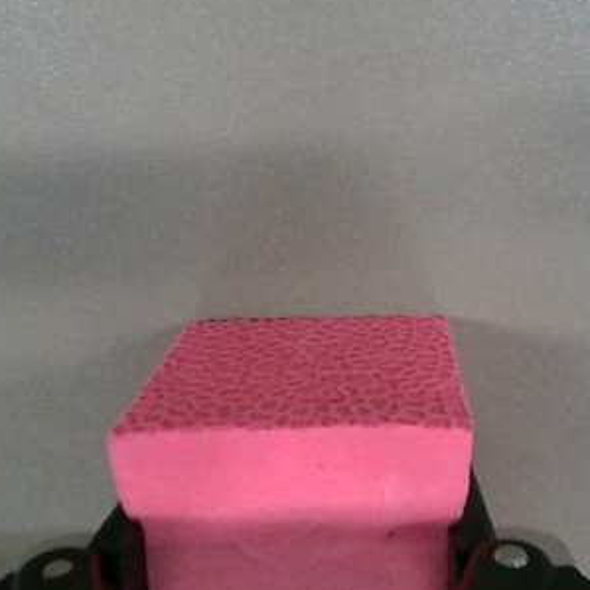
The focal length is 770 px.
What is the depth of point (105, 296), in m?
0.180
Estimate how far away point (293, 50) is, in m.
0.169
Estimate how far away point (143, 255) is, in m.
0.178
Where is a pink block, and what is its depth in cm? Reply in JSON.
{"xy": [289, 454], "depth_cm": 11.9}
